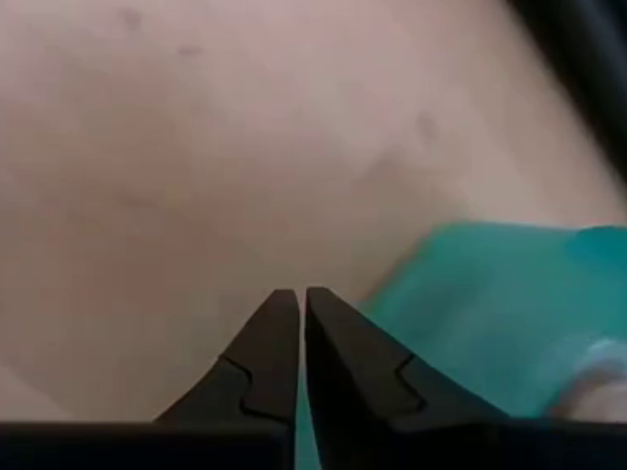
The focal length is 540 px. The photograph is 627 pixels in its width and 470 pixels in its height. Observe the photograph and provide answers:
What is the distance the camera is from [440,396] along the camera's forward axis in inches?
2.63

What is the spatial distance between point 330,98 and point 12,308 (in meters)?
0.093

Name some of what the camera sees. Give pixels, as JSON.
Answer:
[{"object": "tray", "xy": [493, 330]}]

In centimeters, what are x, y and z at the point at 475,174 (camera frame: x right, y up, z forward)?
(4.4, 1.7, 15.5)

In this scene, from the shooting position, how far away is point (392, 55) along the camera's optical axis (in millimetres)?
138

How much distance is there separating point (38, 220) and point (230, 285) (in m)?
0.049

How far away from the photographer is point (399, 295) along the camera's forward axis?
150 mm

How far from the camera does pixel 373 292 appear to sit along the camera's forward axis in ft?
0.500

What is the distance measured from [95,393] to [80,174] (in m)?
0.056

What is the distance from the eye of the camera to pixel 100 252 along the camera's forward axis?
124 mm

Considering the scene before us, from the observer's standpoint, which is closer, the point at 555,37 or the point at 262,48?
the point at 262,48

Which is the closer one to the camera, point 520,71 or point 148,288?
point 148,288

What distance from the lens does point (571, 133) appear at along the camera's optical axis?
162 millimetres

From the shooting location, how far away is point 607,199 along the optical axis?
0.564 ft

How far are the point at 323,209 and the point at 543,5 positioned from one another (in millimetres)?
78

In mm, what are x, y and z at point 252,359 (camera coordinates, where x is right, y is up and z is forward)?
(-8, -17, 73)

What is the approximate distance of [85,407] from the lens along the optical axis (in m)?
0.132

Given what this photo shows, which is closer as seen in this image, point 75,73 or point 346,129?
point 75,73
